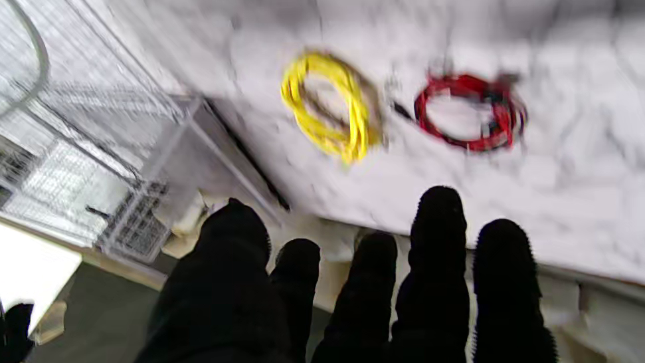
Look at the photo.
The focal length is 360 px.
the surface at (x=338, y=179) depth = 0.434 m.
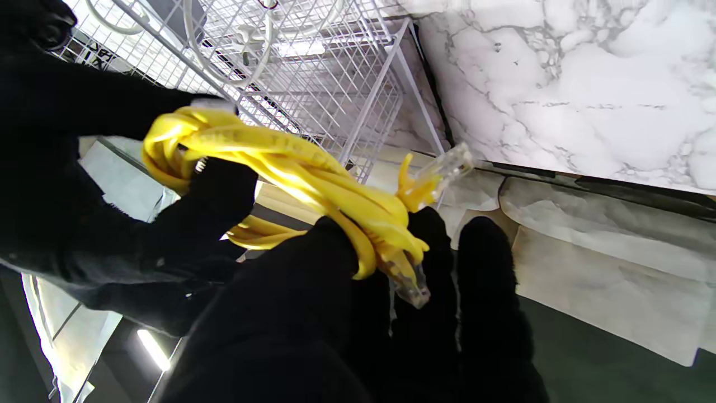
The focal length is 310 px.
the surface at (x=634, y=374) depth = 0.493 m.
